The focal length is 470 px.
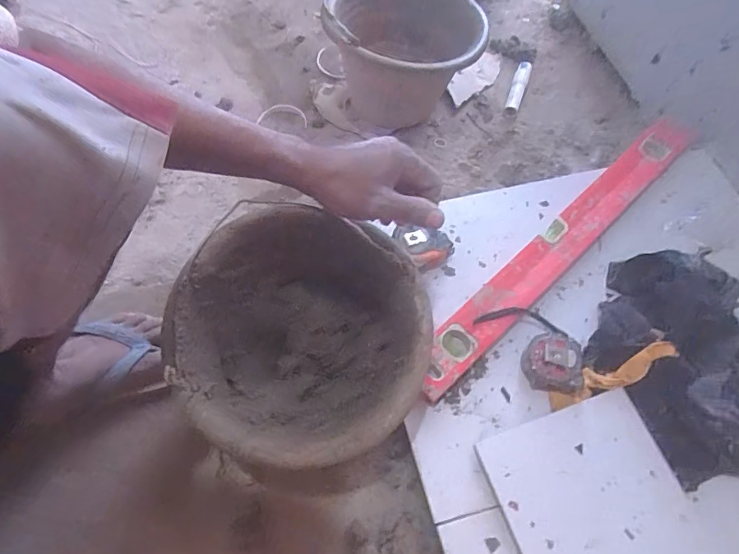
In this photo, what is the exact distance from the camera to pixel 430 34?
2.439 feet

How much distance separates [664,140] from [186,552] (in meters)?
0.842

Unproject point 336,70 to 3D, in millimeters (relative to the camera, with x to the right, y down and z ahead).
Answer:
(-61, -381, 873)

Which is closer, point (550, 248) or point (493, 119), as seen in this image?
point (550, 248)

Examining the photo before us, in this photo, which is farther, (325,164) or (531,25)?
(531,25)

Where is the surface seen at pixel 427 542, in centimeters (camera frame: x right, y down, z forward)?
(6.2, 28.5, 51.2)

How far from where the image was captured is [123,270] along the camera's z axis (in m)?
0.674

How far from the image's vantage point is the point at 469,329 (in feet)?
1.912

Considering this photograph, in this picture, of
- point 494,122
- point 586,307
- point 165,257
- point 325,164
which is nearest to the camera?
point 325,164

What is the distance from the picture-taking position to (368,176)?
0.381m

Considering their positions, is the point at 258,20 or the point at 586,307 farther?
the point at 258,20

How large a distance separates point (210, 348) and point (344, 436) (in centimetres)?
17.1

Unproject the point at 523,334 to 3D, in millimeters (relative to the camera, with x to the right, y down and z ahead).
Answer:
(194, 72, 609)

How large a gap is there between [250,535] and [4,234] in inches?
16.80

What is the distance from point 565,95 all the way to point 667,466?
25.99 inches

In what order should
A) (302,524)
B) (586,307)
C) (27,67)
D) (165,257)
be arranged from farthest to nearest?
(165,257) > (586,307) > (302,524) > (27,67)

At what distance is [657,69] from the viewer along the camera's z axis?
2.686ft

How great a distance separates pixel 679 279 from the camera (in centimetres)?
59.6

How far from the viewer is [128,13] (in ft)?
3.188

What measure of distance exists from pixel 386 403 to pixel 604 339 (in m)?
0.318

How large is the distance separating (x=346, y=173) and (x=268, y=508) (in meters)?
0.385

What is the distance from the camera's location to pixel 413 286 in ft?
1.561

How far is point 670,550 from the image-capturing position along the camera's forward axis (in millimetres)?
504
